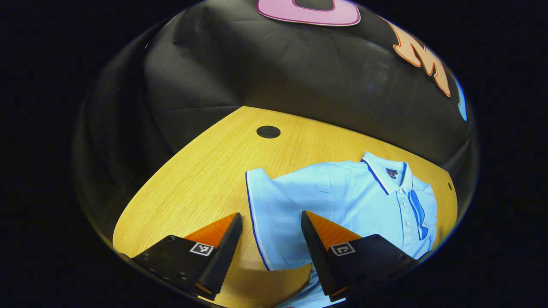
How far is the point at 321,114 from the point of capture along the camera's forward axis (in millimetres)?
356

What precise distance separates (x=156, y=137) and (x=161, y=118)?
0.338ft

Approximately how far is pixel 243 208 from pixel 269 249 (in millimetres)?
64

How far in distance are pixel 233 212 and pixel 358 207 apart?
0.579 ft

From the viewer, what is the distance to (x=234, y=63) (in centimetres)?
28.8

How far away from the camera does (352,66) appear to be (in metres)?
0.221

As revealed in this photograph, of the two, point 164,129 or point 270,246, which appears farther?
point 164,129

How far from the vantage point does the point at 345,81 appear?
26.0cm

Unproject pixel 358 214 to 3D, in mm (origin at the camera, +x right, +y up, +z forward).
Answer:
(123, -95, 155)

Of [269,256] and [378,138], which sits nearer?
[269,256]

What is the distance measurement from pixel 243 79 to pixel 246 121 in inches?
6.09

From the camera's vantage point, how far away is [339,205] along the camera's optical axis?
16.9 cm

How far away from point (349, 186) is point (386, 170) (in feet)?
0.453

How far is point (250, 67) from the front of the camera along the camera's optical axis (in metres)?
0.297

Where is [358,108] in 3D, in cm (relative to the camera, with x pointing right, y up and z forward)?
(23.2, 15.3, 30.0)

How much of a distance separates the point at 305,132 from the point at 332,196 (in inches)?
7.47

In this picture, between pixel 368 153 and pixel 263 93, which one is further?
pixel 263 93

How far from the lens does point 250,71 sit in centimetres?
30.6

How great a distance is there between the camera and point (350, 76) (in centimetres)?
24.6

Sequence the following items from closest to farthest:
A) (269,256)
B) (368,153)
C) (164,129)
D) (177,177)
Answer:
(269,256) < (177,177) < (368,153) < (164,129)

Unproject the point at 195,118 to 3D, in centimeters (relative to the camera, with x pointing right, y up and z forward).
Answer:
(-27.6, 15.6, 40.7)

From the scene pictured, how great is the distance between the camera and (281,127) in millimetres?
314

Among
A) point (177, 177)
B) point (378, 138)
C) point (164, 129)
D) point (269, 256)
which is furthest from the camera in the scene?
point (164, 129)
